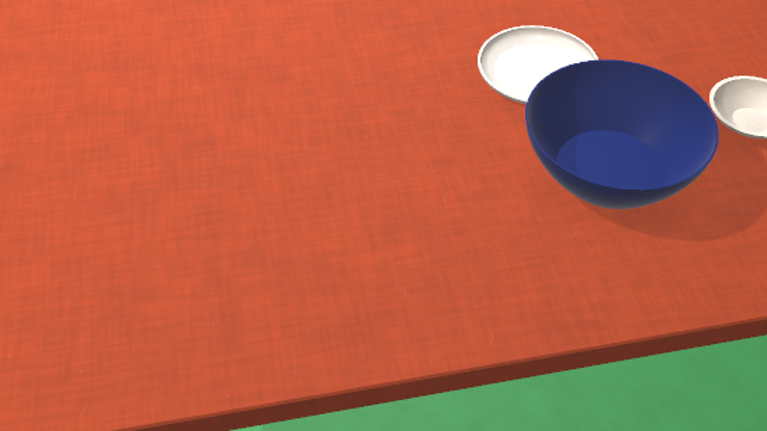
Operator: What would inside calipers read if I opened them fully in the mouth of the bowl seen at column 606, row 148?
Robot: 18.2 cm
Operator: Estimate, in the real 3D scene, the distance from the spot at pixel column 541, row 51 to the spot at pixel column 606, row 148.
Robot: 17.3 cm
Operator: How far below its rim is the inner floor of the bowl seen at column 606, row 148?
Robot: 6.5 cm
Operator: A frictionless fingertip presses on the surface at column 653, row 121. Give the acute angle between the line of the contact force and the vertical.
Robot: 54 degrees
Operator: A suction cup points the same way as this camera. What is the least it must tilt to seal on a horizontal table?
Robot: 42 degrees
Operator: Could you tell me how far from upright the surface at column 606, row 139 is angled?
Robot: 90 degrees
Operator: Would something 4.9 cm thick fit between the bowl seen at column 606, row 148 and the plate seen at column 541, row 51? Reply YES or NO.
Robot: NO
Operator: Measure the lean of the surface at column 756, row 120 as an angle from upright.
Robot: 90 degrees
